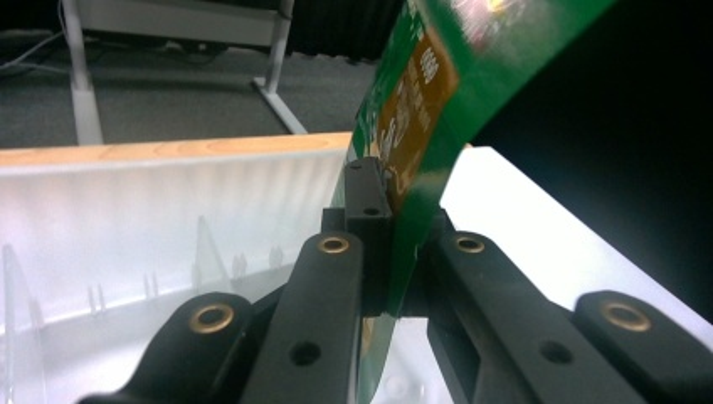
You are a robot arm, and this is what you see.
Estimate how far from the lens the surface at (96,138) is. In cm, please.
117.5
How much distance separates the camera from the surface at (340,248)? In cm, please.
8.0
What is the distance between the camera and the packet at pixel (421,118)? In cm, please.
8.7
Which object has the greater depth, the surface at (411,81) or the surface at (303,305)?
surface at (411,81)
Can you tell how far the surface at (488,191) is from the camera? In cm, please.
44.0
